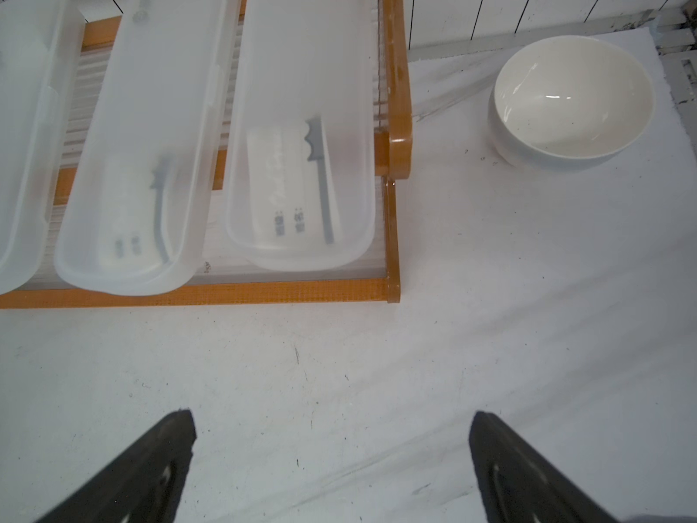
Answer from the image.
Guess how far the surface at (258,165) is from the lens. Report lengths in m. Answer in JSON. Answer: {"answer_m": 0.136}
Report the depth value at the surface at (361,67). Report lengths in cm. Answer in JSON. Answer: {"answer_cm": 14.7}
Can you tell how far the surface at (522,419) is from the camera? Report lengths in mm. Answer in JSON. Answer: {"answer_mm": 251}
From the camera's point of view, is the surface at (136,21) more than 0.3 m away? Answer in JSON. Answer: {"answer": false}
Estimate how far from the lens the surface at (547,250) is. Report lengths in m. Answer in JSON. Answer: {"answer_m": 0.287}
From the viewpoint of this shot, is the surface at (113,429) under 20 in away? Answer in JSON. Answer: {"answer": true}
